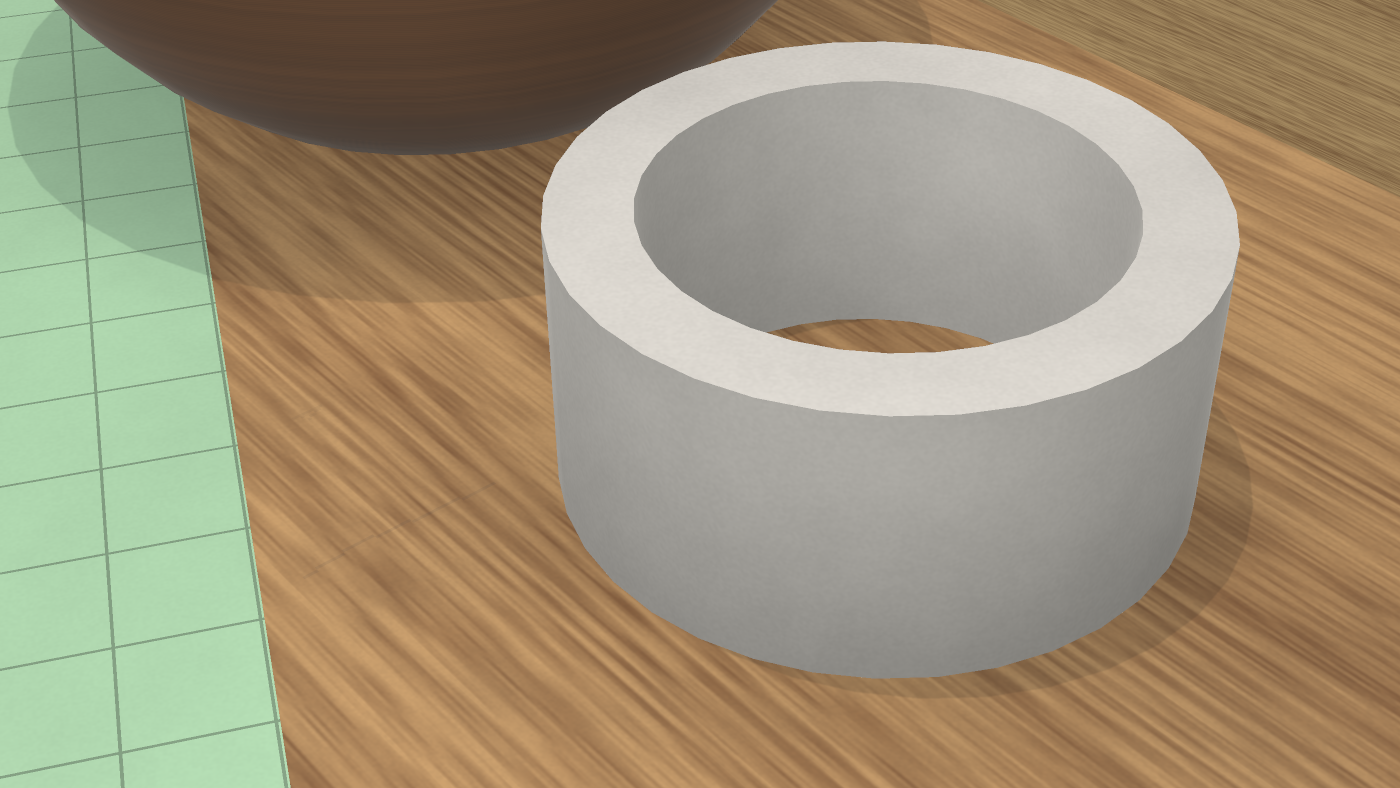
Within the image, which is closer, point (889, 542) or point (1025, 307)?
point (889, 542)

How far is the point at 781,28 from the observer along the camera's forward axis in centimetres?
45.4

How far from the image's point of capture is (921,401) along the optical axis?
0.266m

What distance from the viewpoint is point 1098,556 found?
0.953ft

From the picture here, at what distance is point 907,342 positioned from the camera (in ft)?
1.176

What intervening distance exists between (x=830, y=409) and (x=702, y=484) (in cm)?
2.6

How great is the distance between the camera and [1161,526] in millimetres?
300

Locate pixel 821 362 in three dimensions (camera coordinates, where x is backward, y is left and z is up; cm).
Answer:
(-27.3, -1.6, 0.4)

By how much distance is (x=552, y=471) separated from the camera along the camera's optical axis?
33.1 centimetres

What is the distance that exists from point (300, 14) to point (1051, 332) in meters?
0.142

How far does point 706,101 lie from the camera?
0.330 meters

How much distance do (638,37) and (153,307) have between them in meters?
0.101

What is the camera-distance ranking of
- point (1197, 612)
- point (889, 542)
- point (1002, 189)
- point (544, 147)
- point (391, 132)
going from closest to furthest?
point (889, 542)
point (1197, 612)
point (1002, 189)
point (391, 132)
point (544, 147)

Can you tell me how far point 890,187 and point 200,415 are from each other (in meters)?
0.123

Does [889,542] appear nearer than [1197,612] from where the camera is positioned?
Yes

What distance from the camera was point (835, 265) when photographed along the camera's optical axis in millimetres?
357

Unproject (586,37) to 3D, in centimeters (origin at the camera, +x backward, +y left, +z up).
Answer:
(-35.3, 2.0, 6.2)

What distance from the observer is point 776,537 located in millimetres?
281

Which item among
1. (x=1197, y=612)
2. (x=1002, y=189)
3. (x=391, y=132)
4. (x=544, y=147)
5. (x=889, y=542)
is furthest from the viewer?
(x=544, y=147)

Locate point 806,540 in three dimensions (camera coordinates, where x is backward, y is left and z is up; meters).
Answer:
(-0.279, -0.015, -0.020)

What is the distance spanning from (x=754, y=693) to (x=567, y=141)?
160 mm

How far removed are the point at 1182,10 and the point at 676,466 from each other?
1.601 metres

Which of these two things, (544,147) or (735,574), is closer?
(735,574)
